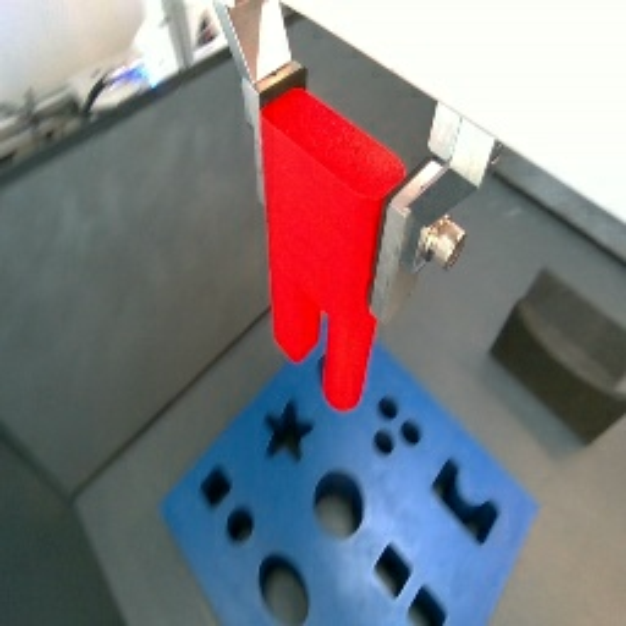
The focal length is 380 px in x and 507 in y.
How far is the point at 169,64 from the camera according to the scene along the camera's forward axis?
0.56 metres

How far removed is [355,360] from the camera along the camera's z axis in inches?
6.51

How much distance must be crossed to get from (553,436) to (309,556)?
0.28 metres

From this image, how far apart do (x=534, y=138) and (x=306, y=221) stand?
80mm

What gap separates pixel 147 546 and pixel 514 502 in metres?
0.33

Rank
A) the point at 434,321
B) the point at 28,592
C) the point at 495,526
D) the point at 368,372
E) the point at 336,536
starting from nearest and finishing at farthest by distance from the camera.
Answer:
the point at 28,592
the point at 495,526
the point at 336,536
the point at 368,372
the point at 434,321

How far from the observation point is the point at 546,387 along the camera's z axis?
40.5 cm

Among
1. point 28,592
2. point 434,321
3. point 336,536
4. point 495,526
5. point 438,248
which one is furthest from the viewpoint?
point 434,321

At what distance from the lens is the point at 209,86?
0.42 m

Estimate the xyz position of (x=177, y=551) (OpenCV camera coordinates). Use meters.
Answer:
(-0.118, 0.163, 0.349)

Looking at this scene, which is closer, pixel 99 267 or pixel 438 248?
pixel 438 248

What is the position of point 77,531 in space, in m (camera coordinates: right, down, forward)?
(-0.208, 0.148, 0.345)

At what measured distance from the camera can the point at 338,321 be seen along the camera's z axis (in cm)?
15.2

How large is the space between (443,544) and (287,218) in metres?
0.26

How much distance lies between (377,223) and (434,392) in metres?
0.34

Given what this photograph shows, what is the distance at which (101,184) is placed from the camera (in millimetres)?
368

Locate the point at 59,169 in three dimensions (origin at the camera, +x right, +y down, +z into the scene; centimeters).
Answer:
(-22.7, -10.1, 35.0)

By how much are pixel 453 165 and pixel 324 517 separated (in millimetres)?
311

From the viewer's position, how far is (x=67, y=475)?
1.192 feet

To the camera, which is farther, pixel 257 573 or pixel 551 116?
pixel 257 573

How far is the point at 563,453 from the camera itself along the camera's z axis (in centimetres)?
39.3

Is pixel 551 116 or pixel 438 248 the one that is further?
pixel 438 248

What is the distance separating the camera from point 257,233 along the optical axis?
45.4 centimetres
